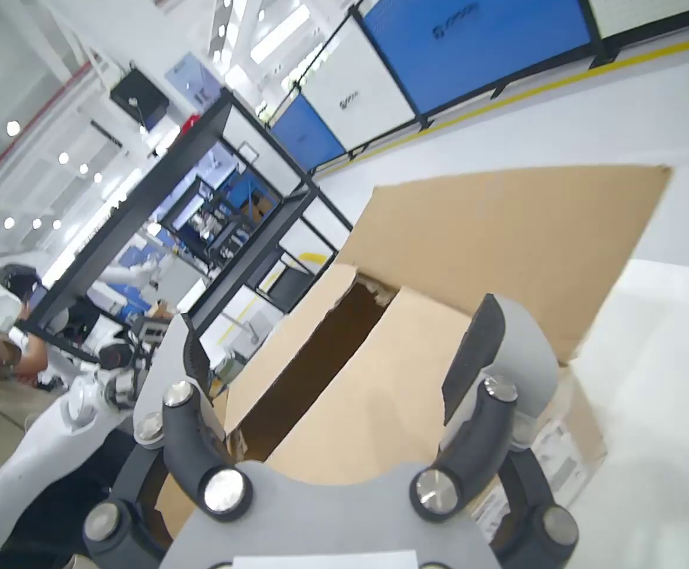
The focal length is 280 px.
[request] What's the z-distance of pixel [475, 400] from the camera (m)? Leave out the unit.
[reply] 0.071
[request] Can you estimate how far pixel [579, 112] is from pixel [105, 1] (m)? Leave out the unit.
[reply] 4.459
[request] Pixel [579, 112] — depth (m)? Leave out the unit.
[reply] 1.438
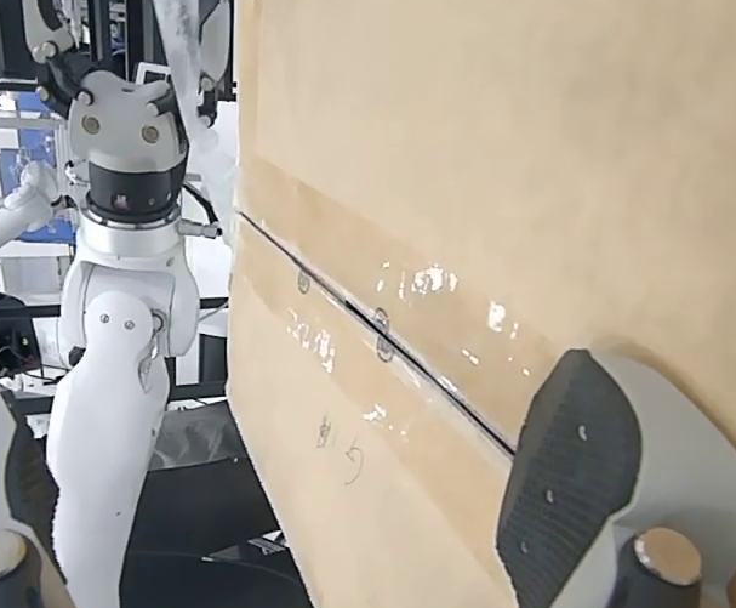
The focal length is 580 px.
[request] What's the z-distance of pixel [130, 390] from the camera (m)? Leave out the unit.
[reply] 0.433
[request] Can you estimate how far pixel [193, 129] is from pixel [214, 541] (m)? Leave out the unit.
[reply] 0.700
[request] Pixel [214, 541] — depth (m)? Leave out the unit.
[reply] 0.877
